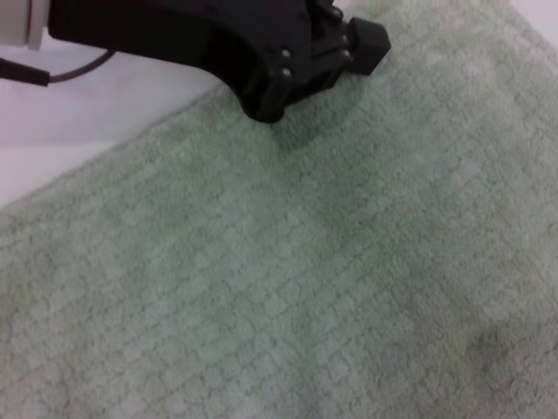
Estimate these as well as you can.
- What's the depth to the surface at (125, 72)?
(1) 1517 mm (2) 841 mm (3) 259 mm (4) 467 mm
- 3
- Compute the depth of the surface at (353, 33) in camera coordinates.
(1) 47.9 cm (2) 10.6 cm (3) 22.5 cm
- 3
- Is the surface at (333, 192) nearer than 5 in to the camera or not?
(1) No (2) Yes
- 1
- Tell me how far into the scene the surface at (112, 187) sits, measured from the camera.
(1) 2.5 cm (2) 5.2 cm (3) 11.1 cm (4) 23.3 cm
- 4
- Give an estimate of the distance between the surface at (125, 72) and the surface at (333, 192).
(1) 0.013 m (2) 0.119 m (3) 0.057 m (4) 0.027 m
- 2
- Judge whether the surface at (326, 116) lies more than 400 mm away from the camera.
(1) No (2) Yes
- 1
